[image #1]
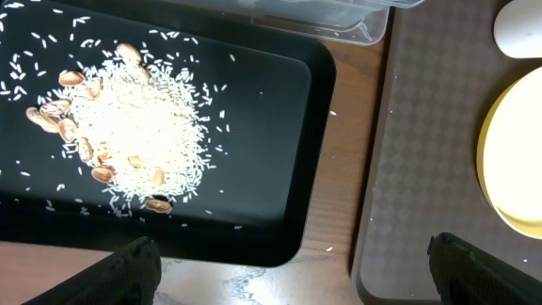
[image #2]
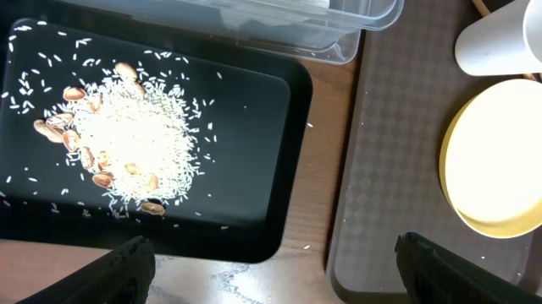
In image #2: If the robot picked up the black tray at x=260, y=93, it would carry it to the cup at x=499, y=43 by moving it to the right in the frame.
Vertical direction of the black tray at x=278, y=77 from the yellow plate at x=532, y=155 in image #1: up
